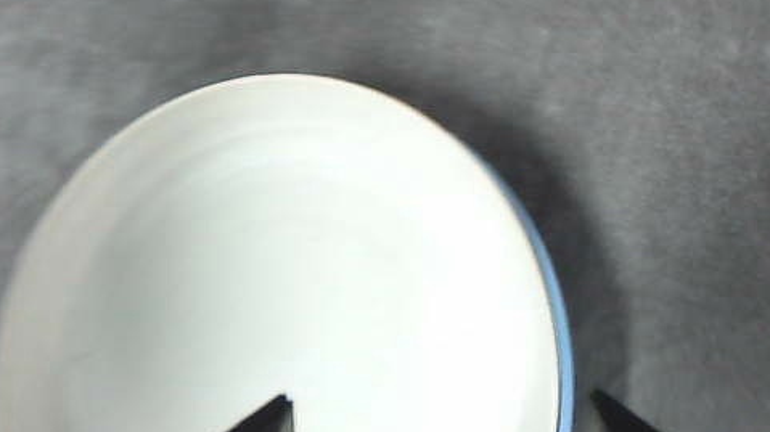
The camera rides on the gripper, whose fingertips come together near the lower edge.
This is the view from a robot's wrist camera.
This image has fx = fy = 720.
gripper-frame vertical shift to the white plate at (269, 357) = Down 6.1 cm.
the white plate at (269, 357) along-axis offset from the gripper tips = 12.6 cm.
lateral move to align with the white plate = Left 6.1 cm.
